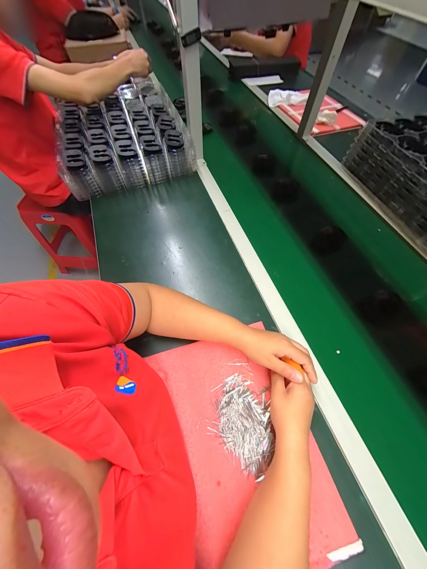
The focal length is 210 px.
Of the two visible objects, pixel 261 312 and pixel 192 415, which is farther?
pixel 261 312

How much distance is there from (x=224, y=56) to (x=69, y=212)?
134.5 centimetres

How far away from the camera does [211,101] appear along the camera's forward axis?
103.3 cm

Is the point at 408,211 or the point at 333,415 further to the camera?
the point at 408,211

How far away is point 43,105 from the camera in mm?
676

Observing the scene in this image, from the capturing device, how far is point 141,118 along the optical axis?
678mm

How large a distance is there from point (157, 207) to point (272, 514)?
0.686 meters

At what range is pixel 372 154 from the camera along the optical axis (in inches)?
24.60

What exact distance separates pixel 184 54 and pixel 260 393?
2.513 feet

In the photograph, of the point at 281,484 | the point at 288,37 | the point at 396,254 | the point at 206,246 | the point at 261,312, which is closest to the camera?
the point at 281,484

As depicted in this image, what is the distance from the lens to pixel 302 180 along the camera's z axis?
83.2cm

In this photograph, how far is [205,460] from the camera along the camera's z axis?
0.342 meters

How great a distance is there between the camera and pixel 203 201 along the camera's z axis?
0.627 m

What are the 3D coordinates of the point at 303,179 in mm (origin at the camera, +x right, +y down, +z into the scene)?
(354, -414, 829)

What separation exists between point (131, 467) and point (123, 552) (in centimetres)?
5.3

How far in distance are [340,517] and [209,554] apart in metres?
0.197

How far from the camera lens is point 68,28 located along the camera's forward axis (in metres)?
1.315

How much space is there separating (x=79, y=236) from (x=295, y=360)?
119.2 cm

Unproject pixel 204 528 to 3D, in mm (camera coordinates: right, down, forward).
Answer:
(-13, 352, 304)

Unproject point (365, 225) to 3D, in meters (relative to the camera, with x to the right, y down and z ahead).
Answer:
(0.532, -0.205, 0.738)

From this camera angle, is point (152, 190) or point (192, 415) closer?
point (192, 415)

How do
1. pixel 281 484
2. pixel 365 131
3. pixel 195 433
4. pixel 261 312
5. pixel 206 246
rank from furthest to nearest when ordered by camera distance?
pixel 365 131 > pixel 206 246 > pixel 261 312 > pixel 195 433 > pixel 281 484

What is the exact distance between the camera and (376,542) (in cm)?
30.1
